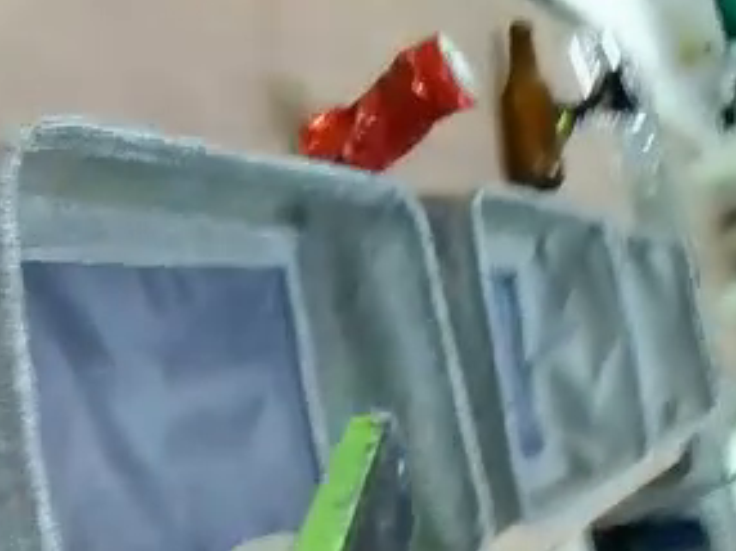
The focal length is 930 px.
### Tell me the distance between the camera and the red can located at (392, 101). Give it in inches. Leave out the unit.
22.2

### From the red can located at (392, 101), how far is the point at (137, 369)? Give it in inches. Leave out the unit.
9.1

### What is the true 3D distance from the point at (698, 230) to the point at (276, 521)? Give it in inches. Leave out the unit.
68.7

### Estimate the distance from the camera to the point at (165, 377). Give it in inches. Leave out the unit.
18.0

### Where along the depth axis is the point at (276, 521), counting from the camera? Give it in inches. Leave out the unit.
19.5

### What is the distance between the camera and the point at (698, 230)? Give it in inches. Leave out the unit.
79.9

